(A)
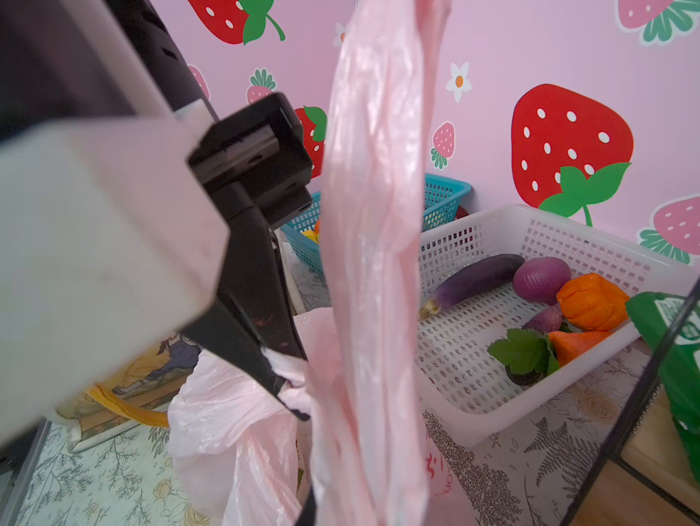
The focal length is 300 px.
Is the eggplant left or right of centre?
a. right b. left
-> a
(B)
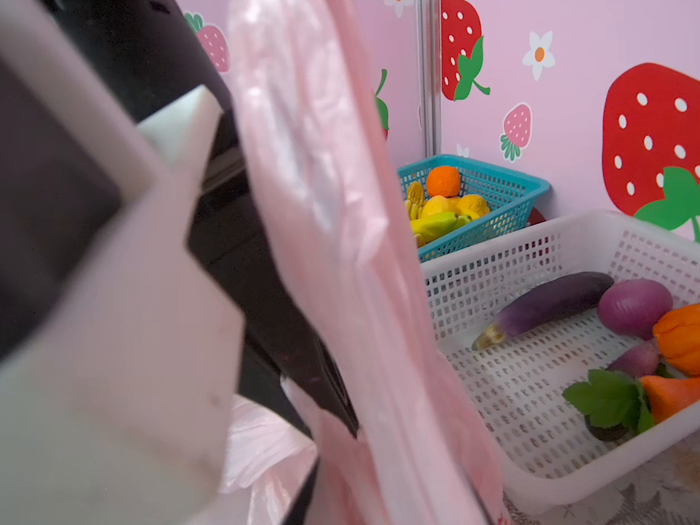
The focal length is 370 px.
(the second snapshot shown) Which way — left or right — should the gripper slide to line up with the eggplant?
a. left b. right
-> b
